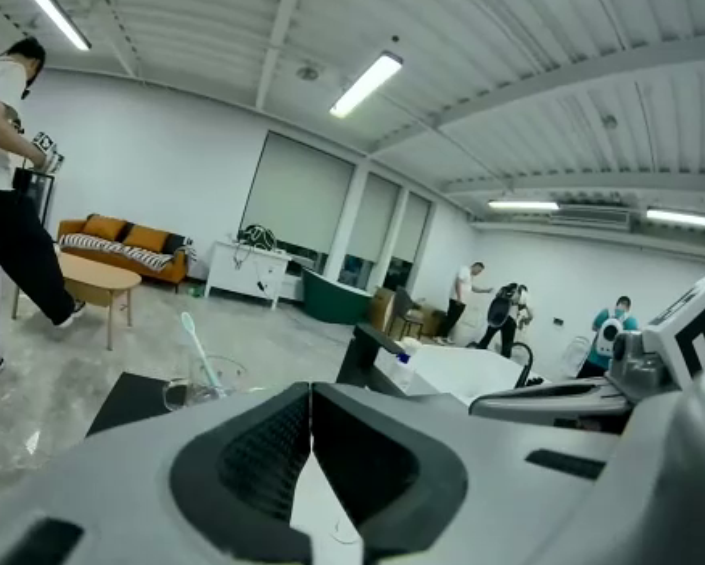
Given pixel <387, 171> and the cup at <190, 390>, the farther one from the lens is pixel <387, 171>.
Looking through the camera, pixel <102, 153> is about 6.8 ft away.
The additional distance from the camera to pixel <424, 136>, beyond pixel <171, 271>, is 1.6 ft.
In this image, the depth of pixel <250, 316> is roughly 9.2 ft.
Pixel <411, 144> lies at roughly 11.1 ft from the camera.
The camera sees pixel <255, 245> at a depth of 10.0 ft.
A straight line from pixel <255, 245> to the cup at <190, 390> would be 10.0 ft long.
